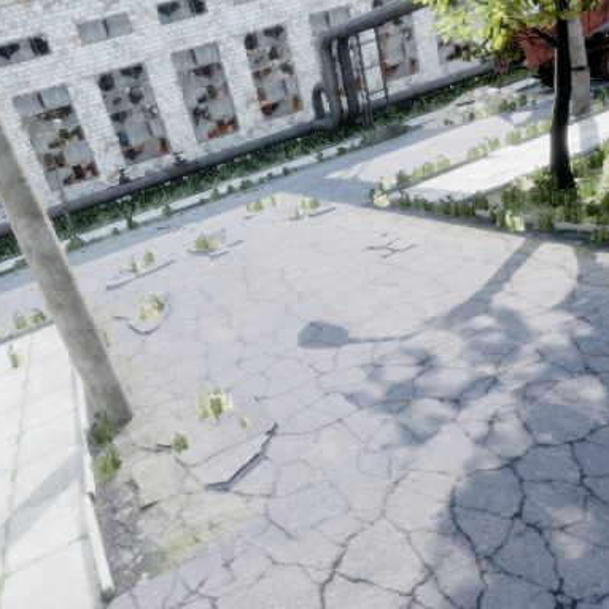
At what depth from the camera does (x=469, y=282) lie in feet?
28.9

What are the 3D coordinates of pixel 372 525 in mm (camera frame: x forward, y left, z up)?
(4727, -596, -2007)

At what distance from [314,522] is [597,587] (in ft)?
7.28

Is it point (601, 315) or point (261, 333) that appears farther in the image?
point (261, 333)

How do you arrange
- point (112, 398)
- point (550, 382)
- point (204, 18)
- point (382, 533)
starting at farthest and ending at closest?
point (204, 18)
point (112, 398)
point (550, 382)
point (382, 533)

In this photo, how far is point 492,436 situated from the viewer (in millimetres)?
5461

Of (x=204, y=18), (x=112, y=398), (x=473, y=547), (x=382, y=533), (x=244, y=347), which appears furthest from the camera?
(x=204, y=18)

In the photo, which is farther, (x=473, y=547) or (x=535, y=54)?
(x=535, y=54)

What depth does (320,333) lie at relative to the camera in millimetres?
8358

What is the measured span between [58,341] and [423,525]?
910cm

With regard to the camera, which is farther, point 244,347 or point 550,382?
point 244,347

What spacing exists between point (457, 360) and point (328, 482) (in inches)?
100

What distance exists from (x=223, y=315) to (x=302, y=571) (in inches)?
241

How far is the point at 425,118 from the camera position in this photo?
90.9 ft

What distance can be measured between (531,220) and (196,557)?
8817mm

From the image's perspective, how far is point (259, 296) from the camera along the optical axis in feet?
34.2

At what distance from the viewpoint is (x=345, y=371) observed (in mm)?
7161

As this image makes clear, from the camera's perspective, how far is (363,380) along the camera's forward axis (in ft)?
22.5

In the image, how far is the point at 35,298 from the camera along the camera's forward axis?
14.6 m

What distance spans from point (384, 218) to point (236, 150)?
16200 millimetres

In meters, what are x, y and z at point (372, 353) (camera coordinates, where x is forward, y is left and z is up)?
(7.42, -0.94, -0.70)

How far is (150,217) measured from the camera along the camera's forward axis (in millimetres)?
22171

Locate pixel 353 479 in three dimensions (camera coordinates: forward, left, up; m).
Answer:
(5.29, -0.48, -1.78)
